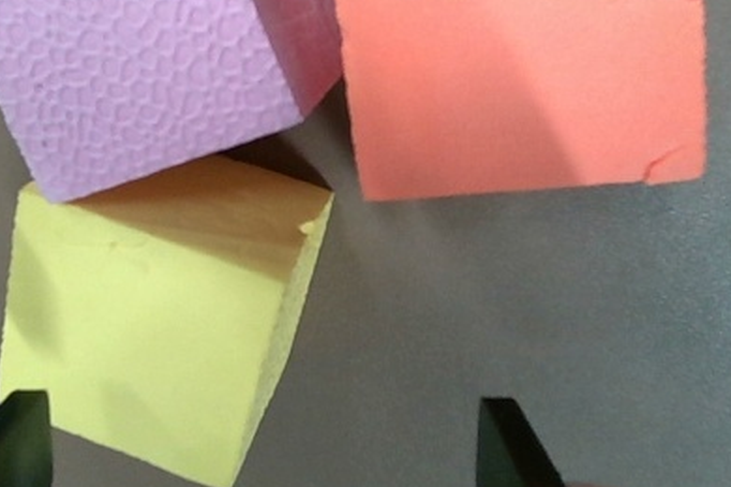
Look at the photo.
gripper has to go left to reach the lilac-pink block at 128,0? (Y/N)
Y
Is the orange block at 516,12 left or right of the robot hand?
Right.
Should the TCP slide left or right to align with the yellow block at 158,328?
The yellow block at 158,328? left.
